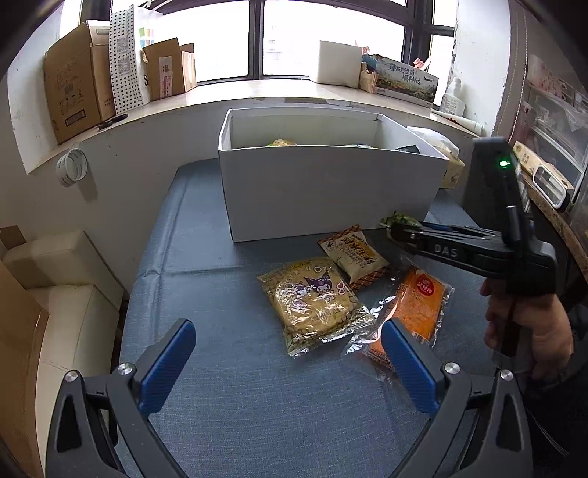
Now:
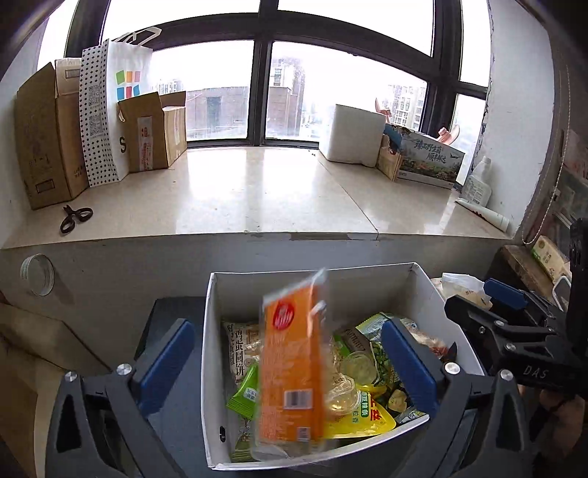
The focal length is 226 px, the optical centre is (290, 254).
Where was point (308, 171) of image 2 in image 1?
[300, 89]
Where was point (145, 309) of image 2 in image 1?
[167, 180]
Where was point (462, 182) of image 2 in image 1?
[440, 103]
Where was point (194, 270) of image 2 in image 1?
[213, 132]
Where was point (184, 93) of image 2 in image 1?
[192, 44]
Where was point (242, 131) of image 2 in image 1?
[243, 71]
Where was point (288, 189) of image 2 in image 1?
[283, 89]
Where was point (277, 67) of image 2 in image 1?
[270, 20]
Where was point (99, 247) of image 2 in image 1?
[137, 126]
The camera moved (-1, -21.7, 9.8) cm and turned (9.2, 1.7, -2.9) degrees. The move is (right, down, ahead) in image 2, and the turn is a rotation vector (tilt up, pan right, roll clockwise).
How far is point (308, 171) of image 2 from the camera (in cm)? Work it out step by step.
In image 1: (300, 89)
Lens distortion: too large to triangulate
Depth: about 53.0 cm
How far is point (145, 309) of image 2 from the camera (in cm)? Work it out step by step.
In image 1: (167, 180)
Lens distortion: too large to triangulate
Depth: about 36.3 cm
